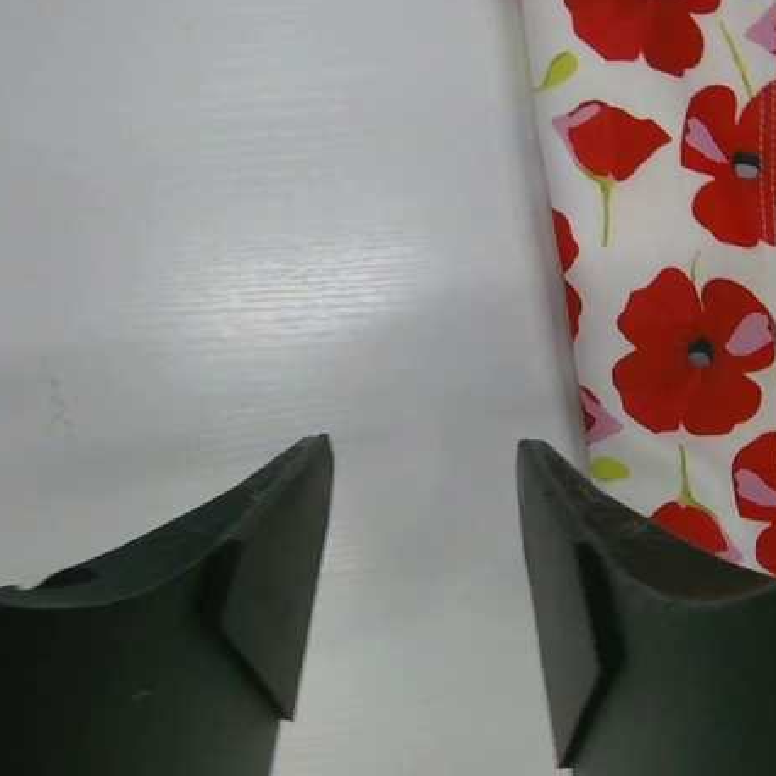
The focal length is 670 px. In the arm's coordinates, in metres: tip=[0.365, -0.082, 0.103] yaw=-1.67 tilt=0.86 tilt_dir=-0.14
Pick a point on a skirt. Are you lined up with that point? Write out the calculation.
Skirt: pixel (766, 217)
Going straight down, the gripper lands at: (422, 415)
Error right in the picture ≈ 0.119 m
Error up in the picture ≈ 0.068 m
Picture right, in the arm's axes = (cos(yaw), sin(yaw)) = (cos(-1.67), sin(-1.67)) = (-0.099, -0.995)
Picture up, in the arm's axes = (-sin(yaw), cos(yaw)) = (0.995, -0.099)
Move = error right * picture right + error up * picture up = 0.119 * (-0.099, -0.995) + 0.068 * (0.995, -0.099) = (0.056, -0.125) m
Goal = tip + move = (0.365, -0.082) + (0.056, -0.125) = (0.421, -0.207) m
Length of the move = sqrt(0.056^2 + (-0.125)^2) = 0.137 m
Lined up (within 0.02 m)? 0.137 >= 0.02, so no
